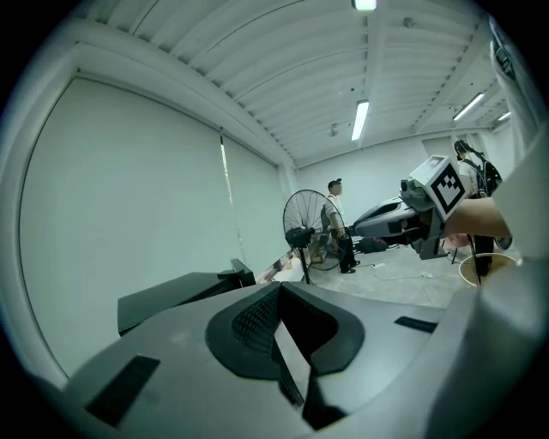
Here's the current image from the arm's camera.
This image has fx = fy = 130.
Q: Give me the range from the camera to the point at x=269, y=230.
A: Approximately 2.04 meters
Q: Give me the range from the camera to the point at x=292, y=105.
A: Approximately 1.54 meters
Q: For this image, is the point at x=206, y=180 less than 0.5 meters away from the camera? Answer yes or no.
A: No
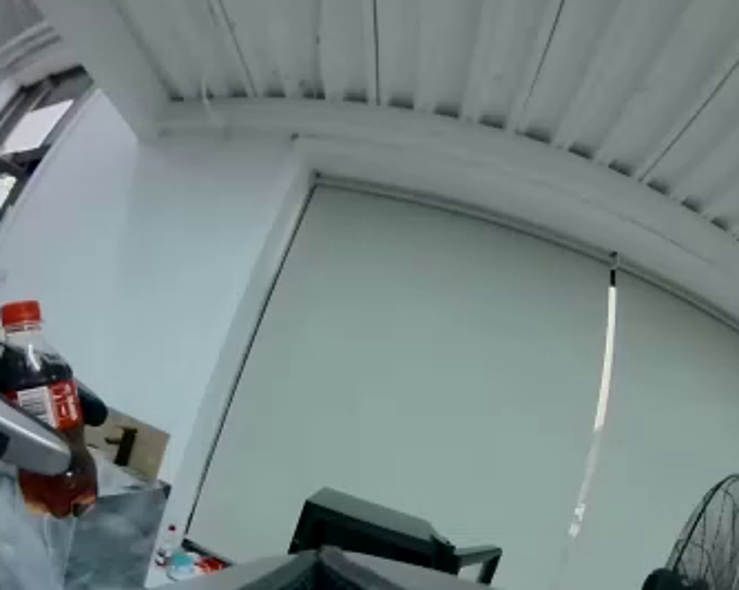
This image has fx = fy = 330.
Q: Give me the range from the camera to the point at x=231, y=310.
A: Approximately 1.36 meters
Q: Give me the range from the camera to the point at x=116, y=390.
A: Approximately 1.22 meters
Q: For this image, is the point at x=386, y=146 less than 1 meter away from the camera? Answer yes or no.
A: No
